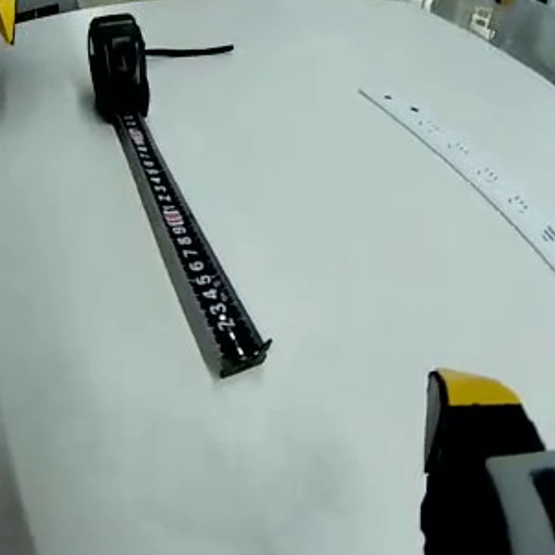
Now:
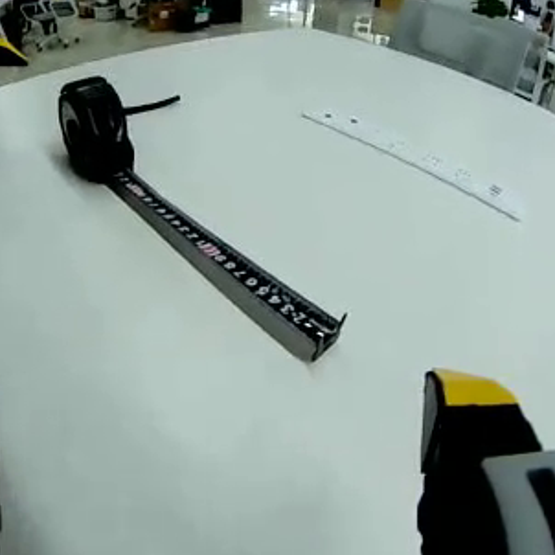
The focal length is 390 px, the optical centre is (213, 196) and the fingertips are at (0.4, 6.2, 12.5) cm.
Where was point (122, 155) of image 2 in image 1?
[137, 98]
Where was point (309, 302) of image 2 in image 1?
[244, 309]
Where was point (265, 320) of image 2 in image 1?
[192, 315]
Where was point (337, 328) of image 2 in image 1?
[261, 350]
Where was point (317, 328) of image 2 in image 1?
[238, 343]
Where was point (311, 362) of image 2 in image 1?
[220, 379]
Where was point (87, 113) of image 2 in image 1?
[104, 49]
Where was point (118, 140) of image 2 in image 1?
[137, 82]
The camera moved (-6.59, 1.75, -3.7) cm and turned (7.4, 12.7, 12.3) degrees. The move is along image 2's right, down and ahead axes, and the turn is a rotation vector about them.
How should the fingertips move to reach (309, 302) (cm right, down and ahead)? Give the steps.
Same point in image 1: (244, 309)
Lens distortion: small
Without the rotation = (244, 309) rotated by (-7.4, -12.7, -12.3) degrees = (187, 366)
Disparity in x = 187 − 309 = -122 px
Pixels from centre = 187 − 213 = -26 px
Depth = (focal length × move right − pixels from centre × move ahead) ÷ disparity = (390 × (-6.59) − (-26) × (-3.7)) ÷ (-122) = (-2570.1 − 96.2) ÷ (-122) = -2666.3 ÷ (-122) = 21.9 cm
Right of the camera ≈ 5.7 cm
Down from the camera ≈ 6.2 cm
Offset = (right, down, depth) − fingertips = (5.7, 6.2, 21.9) − (0.4, 6.2, 12.5) = (5.3, 0.0, 9.4) cm
Between the fingers? no
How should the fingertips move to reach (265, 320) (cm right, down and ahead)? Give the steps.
Same point in image 1: (192, 315)
Lens distortion: small
Without the rotation = (192, 315) rotated by (-7.4, -12.7, -12.3) degrees = (134, 389)
Disparity in x = 134 − 265 = -131 px
Pixels from centre = 134 − 213 = -79 px
Depth = (focal length × move right − pixels from centre × move ahead) ÷ disparity = (390 × (-6.59) − (-79) × (-3.7)) ÷ (-131) = (-2570.1 − 292.3) ÷ (-131) = -2862.4 ÷ (-131) = 21.9 cm
Right of the camera ≈ 3.0 cm
Down from the camera ≈ 7.2 cm
Offset = (right, down, depth) − fingertips = (3.0, 7.2, 21.9) − (0.4, 6.2, 12.5) = (2.6, 1.0, 9.4) cm
Between the fingers? no
